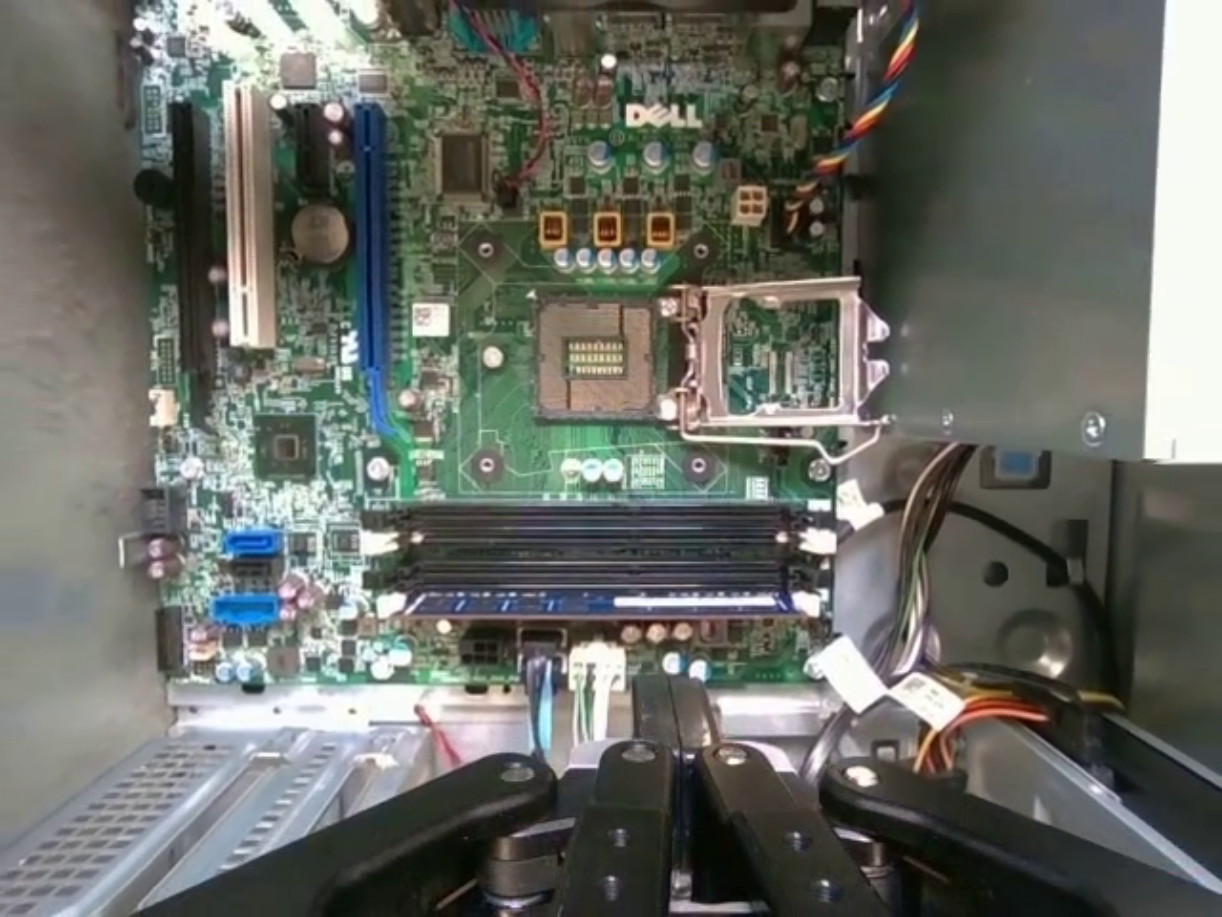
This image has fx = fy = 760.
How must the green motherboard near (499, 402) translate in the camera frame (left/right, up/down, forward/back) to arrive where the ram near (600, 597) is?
3.6 cm to the right, 6.8 cm down and 0.7 cm back
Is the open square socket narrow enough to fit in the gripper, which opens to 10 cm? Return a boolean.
True
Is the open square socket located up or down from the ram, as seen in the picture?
Up
